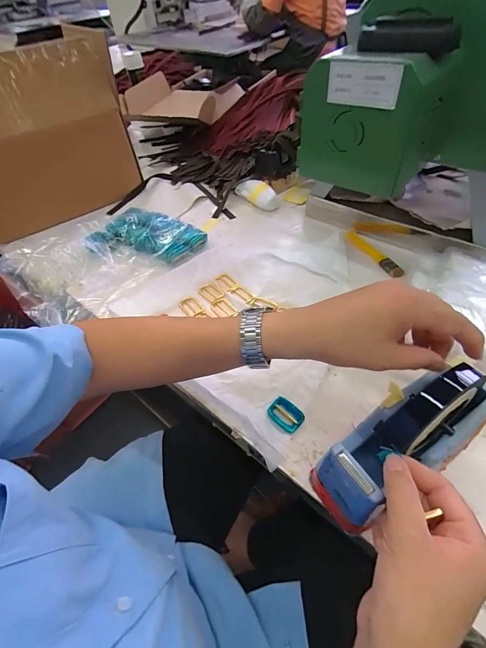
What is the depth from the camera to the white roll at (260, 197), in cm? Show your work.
Edge pixels: (240, 182), (279, 207)
Actual size across the line of sight: about 10.9 cm
Apparent size = sqrt((279 - 240)^2 + (207 - 182)^2) = 46 px
Focal length: about 320 px
Depth = focal length * actual size / apparent size = 320 * 10.9 / 46 = 75.8 cm
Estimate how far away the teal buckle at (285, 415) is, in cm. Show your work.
Edge pixels: (272, 402), (299, 427)
Actual size across the line of sight: about 4.7 cm
Apparent size = sqrt((299 - 272)^2 + (427 - 402)^2) = 37 px
Depth = focal length * actual size / apparent size = 320 * 4.7 / 37 = 40.6 cm
